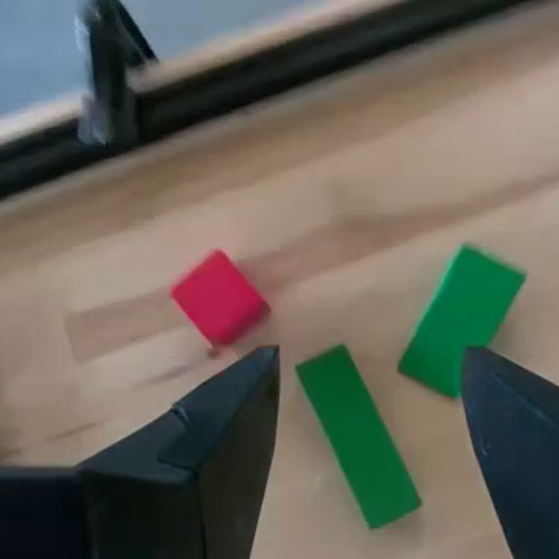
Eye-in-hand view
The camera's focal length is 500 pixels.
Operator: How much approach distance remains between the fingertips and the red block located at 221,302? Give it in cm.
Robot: 10.1 centimetres
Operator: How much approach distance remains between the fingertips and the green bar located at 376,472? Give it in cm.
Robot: 7.9 centimetres
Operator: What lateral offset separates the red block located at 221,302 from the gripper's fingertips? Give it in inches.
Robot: left 2.3 inches
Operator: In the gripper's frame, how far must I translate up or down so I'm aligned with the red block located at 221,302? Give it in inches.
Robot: down 1.0 inches
